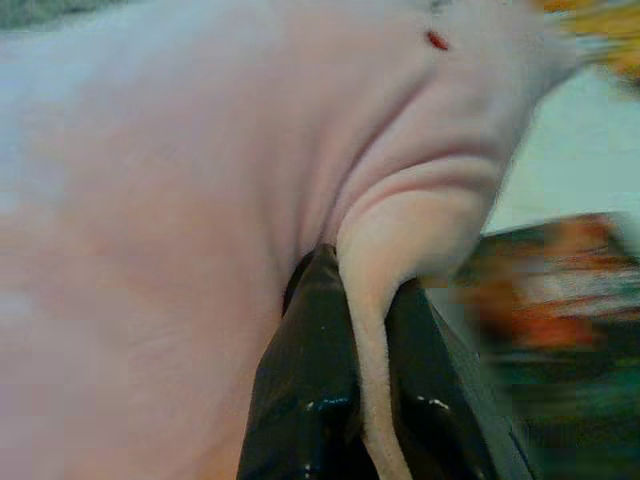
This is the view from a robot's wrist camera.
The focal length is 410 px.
1. Work out how far the pink pillow @ column 200, row 200 is from the camera's viewpoint. Measure in centimetres.
Roughly 9.4 cm.
2. From the camera's point of view, is the spot at pixel column 408, row 144 more than 20 cm away? Write 1 for yes and 0 for no.
0
3. Compute the depth of the spot at pixel column 388, row 279 in camera coordinates. Measure in centimetres.
I'd say 7.1 cm.
4. farther from camera: the spot at pixel column 416, row 293 or the spot at pixel column 201, row 206?
My answer is the spot at pixel column 201, row 206.
5. Determine whether the spot at pixel column 279, row 165 or the spot at pixel column 365, row 286 is closer to the camera.
The spot at pixel column 365, row 286 is closest.
